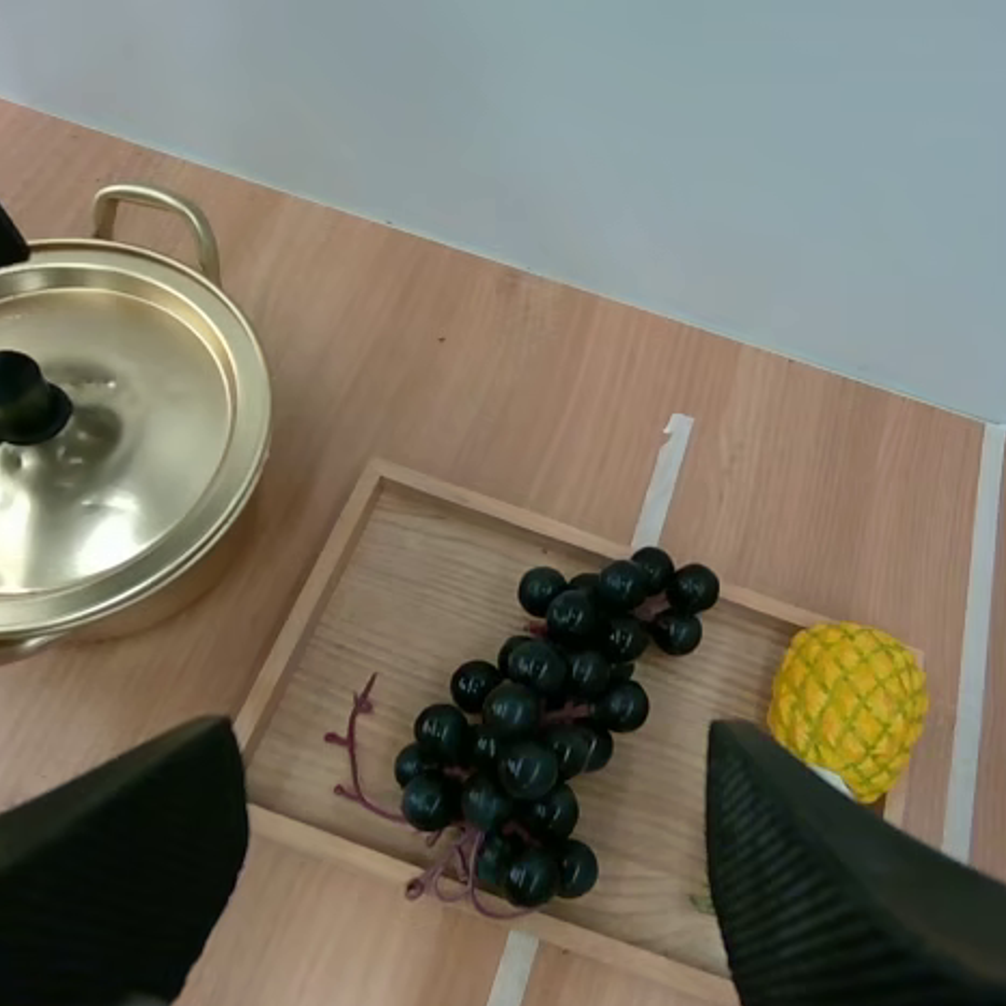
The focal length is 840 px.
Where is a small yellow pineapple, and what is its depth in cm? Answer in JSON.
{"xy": [849, 705], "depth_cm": 30.7}
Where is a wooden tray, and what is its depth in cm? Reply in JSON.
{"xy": [408, 593], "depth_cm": 36.6}
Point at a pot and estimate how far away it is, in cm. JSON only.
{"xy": [87, 533], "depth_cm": 29.8}
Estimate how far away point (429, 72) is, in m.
0.366
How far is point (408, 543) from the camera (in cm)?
37.5
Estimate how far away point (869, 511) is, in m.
0.419
